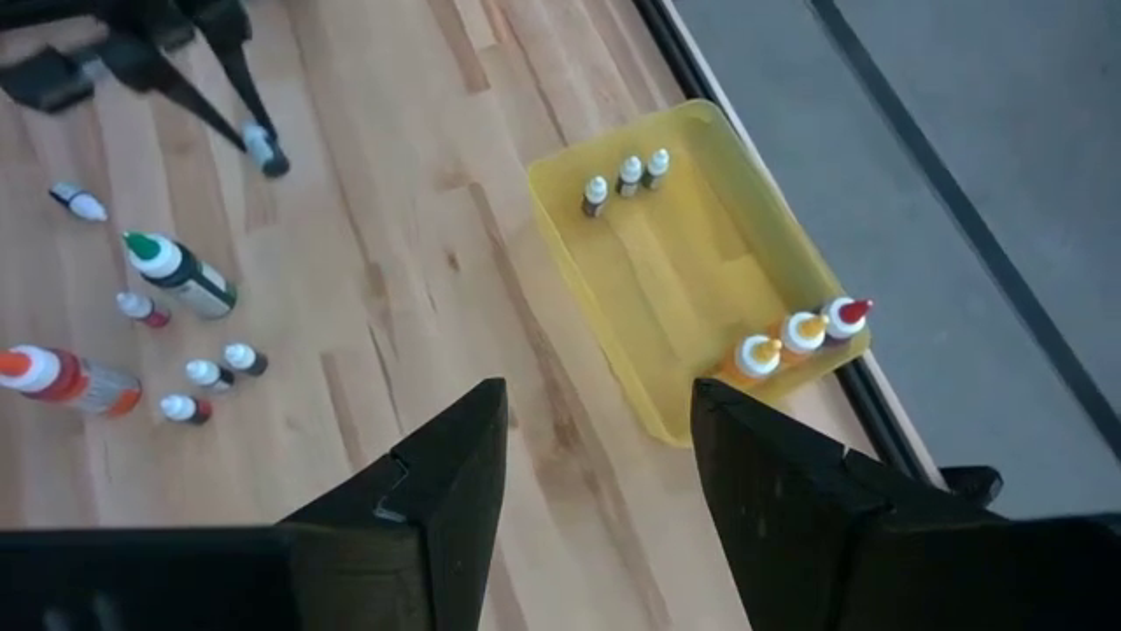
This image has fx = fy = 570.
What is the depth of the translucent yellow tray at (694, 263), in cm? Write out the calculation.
Physical size ≈ 19.9 cm
Opposite edges: (587, 317), (788, 210)
Apparent size = √((788 - 587)² + (317 - 210)²) = 228 px
Distance from the camera = focal length · physical size / apparent size = 570 · 19.9 / 228 = 49.8 cm
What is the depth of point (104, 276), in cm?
47.1
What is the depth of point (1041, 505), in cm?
132.4
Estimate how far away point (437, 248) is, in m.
0.50
